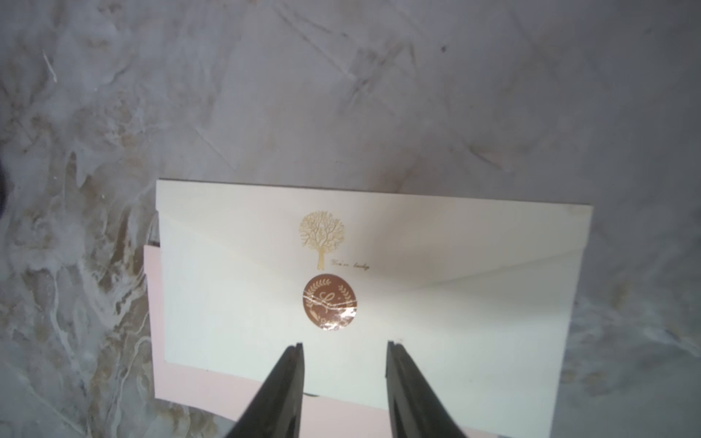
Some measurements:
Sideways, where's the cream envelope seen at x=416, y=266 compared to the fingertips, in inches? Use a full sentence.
The sideways correction needed to align the end effector with the cream envelope seen at x=416, y=266 is 1.4in to the right.
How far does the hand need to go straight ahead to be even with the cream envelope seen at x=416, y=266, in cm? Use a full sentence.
Looking down the gripper's axis, the fingertips are behind the cream envelope seen at x=416, y=266 by 3.6cm.
